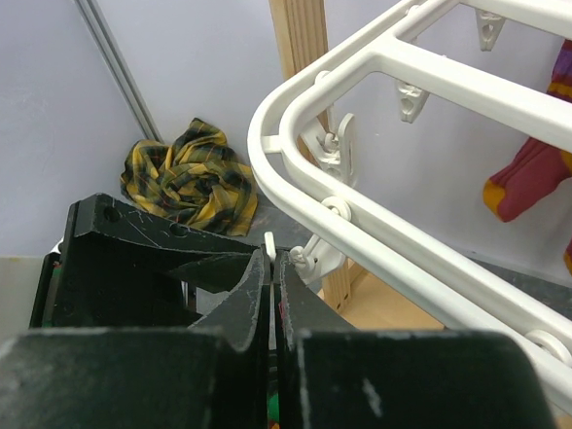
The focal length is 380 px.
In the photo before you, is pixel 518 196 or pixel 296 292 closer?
pixel 296 292

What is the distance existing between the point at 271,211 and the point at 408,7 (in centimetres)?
64.6

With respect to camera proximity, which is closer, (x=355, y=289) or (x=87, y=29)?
(x=355, y=289)

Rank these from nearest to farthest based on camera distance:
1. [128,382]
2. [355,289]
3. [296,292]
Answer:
[128,382] < [296,292] < [355,289]

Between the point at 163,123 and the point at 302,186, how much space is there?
0.881m

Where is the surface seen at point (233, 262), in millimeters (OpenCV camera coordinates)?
(-26, 24, 189)

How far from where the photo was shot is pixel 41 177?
2.601 ft

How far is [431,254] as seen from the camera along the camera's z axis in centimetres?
12.7

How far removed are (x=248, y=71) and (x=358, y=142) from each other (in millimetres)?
236

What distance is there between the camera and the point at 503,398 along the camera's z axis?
0.032 m

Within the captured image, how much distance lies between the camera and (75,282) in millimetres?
153

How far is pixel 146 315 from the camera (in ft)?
0.587

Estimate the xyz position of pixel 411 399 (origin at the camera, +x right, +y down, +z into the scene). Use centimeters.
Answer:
(1.0, 1.5, 3.2)

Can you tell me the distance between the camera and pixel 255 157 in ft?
0.495

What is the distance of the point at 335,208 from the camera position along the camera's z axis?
14.0 cm

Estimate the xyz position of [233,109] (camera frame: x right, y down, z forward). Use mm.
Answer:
(-107, -215, 773)

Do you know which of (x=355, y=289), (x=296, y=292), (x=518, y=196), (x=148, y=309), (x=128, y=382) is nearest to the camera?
(x=128, y=382)

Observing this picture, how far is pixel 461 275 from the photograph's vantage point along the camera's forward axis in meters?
0.124

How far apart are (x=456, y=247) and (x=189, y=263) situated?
630 millimetres

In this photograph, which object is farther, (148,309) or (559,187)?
(559,187)

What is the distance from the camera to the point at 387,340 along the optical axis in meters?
0.035

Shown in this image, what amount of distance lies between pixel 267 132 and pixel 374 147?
520 mm

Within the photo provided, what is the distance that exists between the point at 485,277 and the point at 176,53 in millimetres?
766
